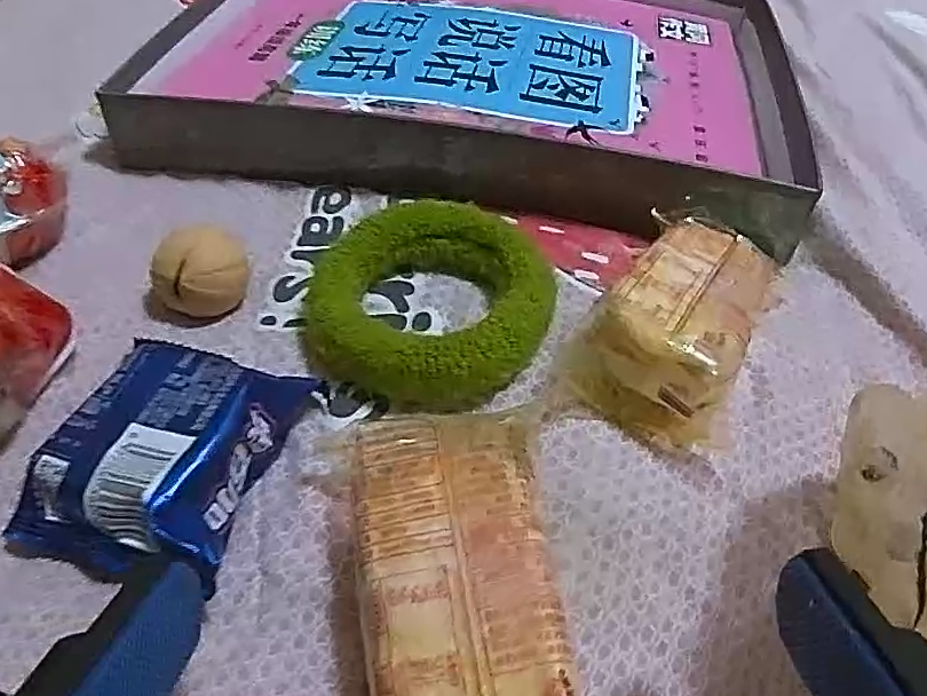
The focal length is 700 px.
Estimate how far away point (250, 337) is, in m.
0.212
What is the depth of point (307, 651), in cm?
14.3
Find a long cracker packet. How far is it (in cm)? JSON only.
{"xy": [662, 347], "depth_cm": 17.9}
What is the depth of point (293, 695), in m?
0.135
